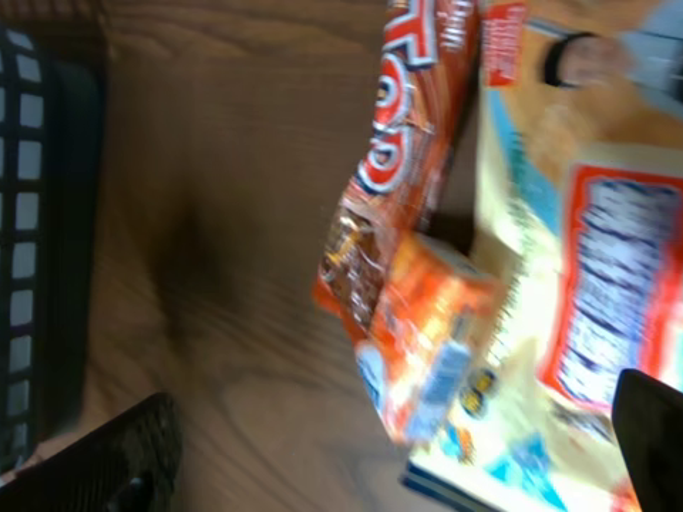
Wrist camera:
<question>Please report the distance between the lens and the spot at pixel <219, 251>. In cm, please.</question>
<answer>30.8 cm.</answer>
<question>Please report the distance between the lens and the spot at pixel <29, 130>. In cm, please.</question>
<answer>33.1 cm.</answer>
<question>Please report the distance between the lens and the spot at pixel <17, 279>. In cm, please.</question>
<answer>34.9 cm.</answer>
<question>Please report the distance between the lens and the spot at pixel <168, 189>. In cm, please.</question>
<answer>33.6 cm.</answer>
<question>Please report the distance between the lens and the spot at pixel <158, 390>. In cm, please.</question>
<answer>35.7 cm.</answer>
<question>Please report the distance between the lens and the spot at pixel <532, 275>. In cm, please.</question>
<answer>16.5 cm.</answer>
